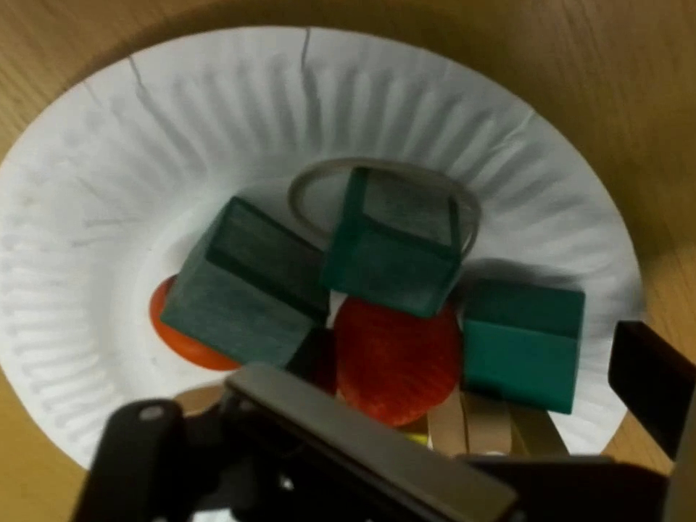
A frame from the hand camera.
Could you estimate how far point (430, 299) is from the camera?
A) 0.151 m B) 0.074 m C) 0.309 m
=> A
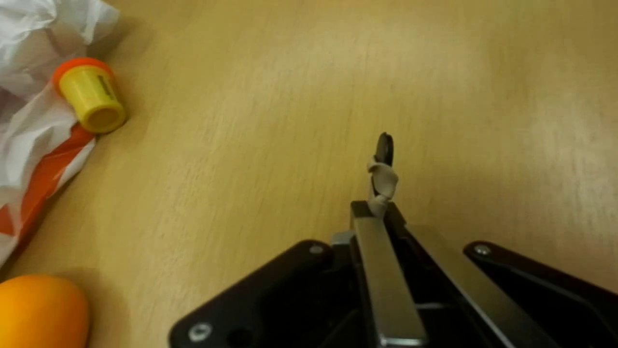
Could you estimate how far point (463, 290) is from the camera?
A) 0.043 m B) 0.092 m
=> B
